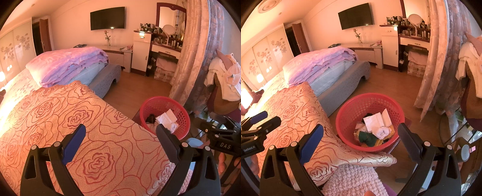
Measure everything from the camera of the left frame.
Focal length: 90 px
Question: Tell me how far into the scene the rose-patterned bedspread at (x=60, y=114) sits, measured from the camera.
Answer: ~23.3 centimeters

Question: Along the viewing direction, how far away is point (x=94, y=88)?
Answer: ~91.7 centimeters

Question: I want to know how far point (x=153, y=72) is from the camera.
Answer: ~160.3 centimeters

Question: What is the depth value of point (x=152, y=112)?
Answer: ~41.8 centimeters

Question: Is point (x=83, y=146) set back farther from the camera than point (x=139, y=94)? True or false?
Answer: false

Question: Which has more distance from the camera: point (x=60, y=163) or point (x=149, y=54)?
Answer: point (x=149, y=54)

